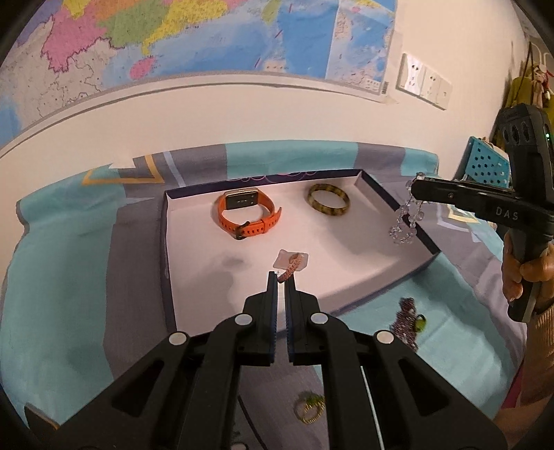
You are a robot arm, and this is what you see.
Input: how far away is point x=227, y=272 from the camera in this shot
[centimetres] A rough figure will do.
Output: Roughly 19 centimetres.
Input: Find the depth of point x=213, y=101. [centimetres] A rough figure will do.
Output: It's about 26 centimetres away.
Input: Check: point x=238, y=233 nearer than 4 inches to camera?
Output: no
